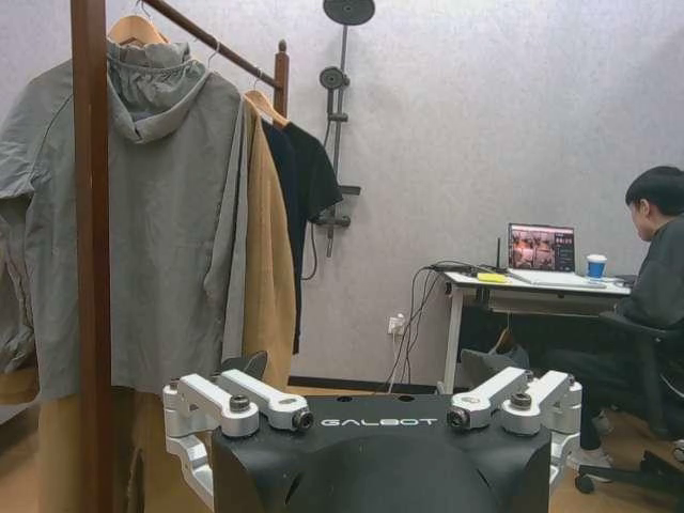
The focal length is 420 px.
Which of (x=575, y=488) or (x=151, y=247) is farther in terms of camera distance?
(x=575, y=488)

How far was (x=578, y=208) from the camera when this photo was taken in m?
2.278

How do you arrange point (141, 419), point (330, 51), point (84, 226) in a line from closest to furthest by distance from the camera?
point (84, 226) < point (141, 419) < point (330, 51)

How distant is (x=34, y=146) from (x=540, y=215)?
2.232 metres

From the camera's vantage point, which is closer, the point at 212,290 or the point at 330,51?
the point at 212,290

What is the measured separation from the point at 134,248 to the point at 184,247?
0.119 m

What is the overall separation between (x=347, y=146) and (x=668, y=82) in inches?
67.68

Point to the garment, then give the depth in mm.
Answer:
[309, 176], 1142 mm

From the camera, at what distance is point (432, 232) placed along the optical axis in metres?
2.300

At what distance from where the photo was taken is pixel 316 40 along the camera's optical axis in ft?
7.157

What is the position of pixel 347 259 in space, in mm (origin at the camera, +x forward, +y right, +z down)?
(2319, 24, -16)

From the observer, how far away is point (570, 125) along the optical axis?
7.301 feet

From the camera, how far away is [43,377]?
2.653ft

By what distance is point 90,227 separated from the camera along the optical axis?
0.730m

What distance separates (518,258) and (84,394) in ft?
6.225

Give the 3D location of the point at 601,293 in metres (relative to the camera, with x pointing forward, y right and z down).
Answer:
(1.792, 1.105, 0.134)

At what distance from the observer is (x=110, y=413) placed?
0.800 metres

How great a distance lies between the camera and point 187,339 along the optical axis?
2.619ft
